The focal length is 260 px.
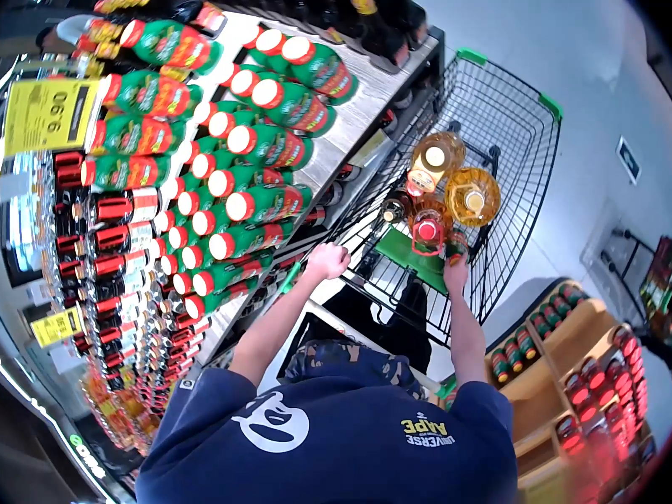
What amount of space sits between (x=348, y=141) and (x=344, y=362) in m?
0.505

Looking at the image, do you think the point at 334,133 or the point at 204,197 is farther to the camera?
the point at 334,133

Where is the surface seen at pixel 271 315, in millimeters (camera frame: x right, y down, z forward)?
(-117, 117, 457)

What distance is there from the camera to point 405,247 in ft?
2.594

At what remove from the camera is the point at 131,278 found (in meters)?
0.630

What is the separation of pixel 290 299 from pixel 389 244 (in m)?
0.387

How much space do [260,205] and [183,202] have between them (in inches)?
8.06

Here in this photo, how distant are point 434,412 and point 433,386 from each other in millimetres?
307

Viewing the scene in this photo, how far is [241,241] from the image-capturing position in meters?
0.507

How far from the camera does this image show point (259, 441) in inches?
8.11

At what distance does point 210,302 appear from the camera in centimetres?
60.9

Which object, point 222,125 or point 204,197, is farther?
point 204,197

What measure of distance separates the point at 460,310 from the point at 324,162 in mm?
481

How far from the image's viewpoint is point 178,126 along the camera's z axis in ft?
1.511

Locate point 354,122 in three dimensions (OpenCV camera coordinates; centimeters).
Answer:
(4.7, -31.0, 56.6)

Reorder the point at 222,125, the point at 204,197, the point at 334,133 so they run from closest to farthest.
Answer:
1. the point at 222,125
2. the point at 204,197
3. the point at 334,133

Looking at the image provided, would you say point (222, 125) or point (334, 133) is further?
point (334, 133)

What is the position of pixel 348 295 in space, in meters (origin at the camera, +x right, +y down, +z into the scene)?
(0.049, 0.163, 0.964)

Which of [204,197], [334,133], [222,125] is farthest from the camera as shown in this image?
[334,133]

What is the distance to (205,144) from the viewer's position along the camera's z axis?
1.637 ft

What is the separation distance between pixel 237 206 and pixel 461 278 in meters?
0.607

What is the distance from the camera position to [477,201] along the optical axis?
57.2 centimetres

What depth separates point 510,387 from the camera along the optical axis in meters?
1.029
